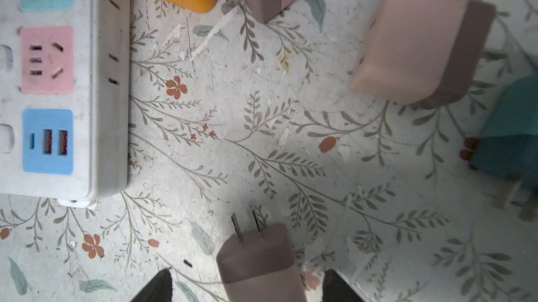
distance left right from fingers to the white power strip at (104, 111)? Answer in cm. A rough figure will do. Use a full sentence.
The left-right offset of the white power strip at (104, 111) with respect to the end effector is 8 cm to the left.
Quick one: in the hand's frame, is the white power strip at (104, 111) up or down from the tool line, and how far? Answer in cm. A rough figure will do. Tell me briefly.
It's 6 cm up.
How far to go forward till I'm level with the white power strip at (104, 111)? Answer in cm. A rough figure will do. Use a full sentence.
Moving straight along its axis, the tool tip reaches the level of the white power strip at (104, 111) after 6 cm.
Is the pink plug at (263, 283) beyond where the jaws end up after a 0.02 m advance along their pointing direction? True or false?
False.
